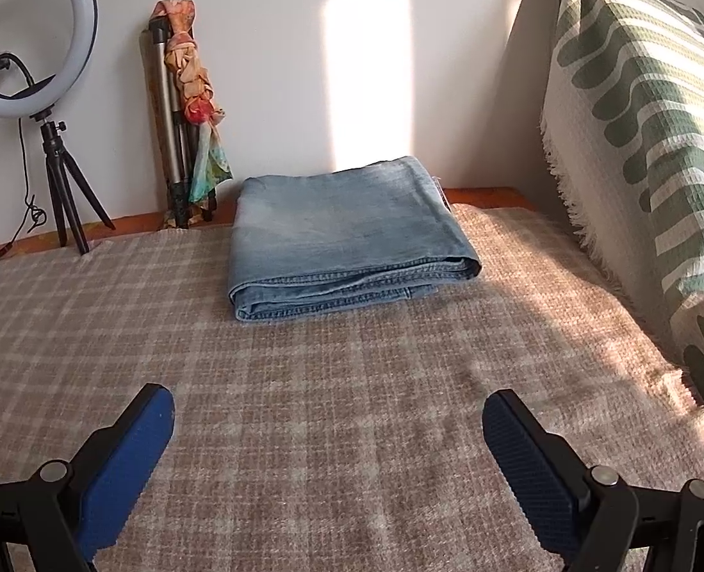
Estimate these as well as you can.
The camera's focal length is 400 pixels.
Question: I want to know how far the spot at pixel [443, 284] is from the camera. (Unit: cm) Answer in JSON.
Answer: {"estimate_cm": 39.0}

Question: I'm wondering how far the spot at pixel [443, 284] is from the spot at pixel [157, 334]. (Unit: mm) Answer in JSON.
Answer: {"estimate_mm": 293}

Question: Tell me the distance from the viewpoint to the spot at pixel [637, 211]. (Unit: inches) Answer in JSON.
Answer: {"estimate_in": 15.6}

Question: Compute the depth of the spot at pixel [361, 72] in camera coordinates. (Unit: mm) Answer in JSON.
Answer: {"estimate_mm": 517}

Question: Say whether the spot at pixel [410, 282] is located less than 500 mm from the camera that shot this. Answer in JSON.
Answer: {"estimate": true}

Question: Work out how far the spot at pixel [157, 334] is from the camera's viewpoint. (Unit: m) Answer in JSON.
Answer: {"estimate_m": 0.365}

